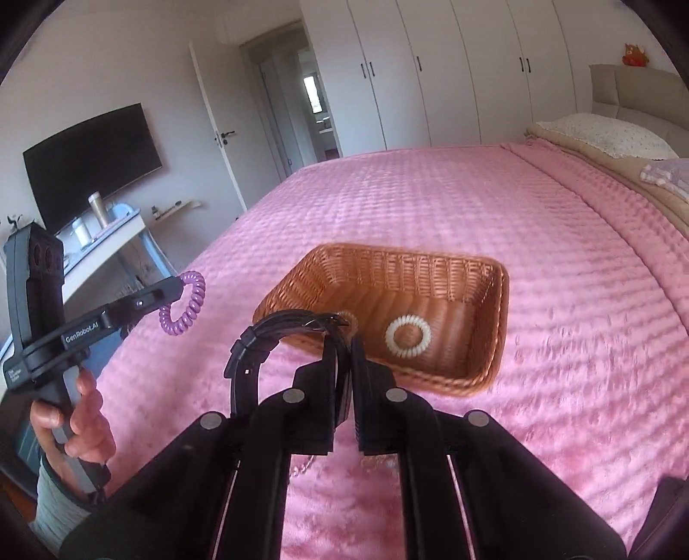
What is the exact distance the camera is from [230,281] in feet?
1.722

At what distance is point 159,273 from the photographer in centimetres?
148.2

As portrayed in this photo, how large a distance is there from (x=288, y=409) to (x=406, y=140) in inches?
83.03

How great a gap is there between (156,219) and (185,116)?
884mm

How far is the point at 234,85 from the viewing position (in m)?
1.949

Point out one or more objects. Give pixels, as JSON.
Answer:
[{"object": "black wristwatch", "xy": [276, 340]}]

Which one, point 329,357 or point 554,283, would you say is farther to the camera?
point 554,283

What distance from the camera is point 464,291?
0.326 m

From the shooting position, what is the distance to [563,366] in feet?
0.695

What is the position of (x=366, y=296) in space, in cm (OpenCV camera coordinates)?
(3.3, 2.4, 37.8)

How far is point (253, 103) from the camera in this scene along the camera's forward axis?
228.9cm

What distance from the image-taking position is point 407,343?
28.8 cm

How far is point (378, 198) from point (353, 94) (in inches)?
58.95

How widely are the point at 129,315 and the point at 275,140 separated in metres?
3.645

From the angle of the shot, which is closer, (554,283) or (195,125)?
(554,283)

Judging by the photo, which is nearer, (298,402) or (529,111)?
(298,402)

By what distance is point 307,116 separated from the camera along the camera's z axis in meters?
3.468

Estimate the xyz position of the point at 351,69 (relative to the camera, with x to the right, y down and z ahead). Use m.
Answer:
(0.061, -1.552, 1.509)
